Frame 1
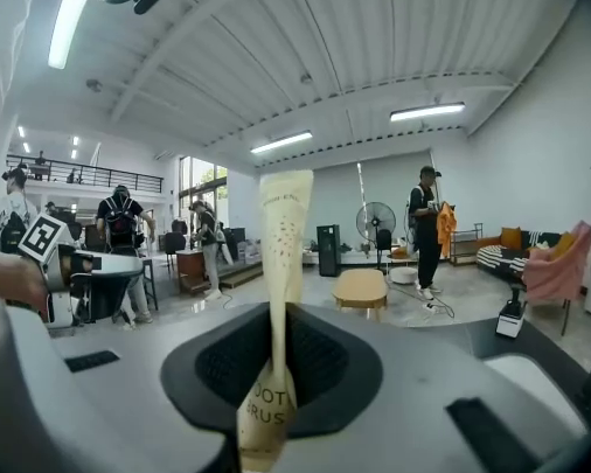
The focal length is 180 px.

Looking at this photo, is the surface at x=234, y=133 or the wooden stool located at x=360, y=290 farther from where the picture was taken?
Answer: The surface at x=234, y=133
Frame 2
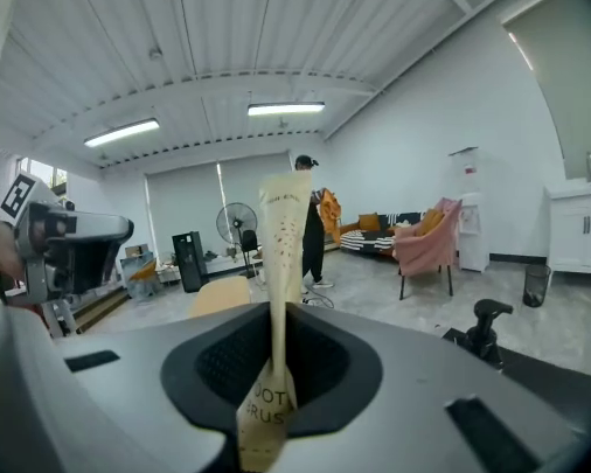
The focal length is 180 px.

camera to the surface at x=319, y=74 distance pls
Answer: About 195 cm
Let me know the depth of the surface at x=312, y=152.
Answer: About 423 cm
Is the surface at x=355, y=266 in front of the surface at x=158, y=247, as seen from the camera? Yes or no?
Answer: Yes
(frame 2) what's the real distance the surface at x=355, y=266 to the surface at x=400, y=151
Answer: About 207 cm
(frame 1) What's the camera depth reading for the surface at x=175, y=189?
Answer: About 674 cm
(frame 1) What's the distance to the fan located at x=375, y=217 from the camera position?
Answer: About 348 cm
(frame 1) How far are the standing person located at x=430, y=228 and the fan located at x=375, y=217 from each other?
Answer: About 143 cm
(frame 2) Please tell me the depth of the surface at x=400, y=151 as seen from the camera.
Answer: About 255 cm
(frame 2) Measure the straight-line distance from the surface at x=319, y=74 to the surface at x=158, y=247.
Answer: About 465 cm
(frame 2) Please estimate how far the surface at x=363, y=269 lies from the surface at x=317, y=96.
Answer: About 303 cm
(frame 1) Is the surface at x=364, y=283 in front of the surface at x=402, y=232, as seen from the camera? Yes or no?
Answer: Yes
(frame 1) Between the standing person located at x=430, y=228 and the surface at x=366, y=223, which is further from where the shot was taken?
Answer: The surface at x=366, y=223
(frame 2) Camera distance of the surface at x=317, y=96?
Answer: About 254 cm
